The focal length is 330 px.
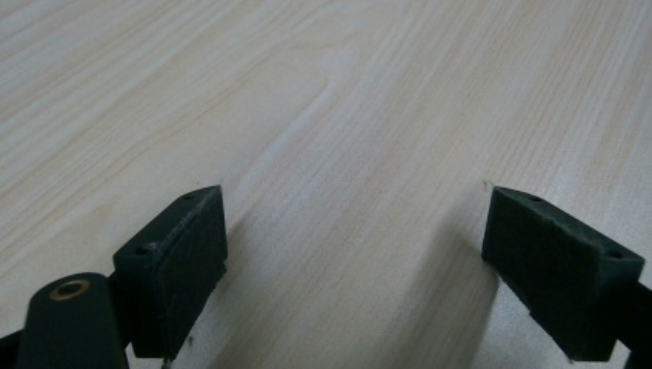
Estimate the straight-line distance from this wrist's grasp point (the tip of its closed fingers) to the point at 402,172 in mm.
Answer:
20

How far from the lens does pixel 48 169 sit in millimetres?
115

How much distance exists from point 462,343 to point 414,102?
0.084 metres

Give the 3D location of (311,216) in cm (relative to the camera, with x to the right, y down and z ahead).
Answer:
(-0.5, 1.0, 10.8)

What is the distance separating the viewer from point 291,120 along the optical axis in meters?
0.124

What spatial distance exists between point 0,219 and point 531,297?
0.512 ft

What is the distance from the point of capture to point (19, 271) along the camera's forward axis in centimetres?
10.0

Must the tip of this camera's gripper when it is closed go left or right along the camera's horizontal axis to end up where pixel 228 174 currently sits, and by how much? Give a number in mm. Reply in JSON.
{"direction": "left", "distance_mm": 43}

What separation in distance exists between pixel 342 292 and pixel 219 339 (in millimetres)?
37

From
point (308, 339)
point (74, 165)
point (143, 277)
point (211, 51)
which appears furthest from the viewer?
point (211, 51)

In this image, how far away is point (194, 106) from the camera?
12.6 centimetres

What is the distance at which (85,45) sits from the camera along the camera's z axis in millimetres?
140

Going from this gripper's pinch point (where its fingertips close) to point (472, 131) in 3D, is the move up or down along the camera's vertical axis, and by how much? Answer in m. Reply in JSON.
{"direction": "up", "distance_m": 0.027}

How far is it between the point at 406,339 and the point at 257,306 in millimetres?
43

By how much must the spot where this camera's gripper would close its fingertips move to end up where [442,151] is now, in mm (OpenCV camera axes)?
(32, -19, 5)

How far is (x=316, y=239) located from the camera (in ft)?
0.344

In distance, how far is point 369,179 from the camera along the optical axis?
0.114 m

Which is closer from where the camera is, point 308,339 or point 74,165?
point 308,339

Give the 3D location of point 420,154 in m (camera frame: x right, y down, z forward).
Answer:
(0.033, -0.011, 0.118)

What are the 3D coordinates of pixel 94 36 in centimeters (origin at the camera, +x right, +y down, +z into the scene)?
(-10.0, -6.4, 14.3)

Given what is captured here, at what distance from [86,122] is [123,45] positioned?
4.0cm

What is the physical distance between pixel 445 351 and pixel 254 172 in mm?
80

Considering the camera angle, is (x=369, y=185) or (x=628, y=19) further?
(x=628, y=19)

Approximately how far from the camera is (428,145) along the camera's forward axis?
4.70 inches

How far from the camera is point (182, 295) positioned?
68 millimetres

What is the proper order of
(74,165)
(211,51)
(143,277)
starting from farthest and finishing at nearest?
(211,51), (74,165), (143,277)

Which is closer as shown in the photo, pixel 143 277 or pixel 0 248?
pixel 143 277
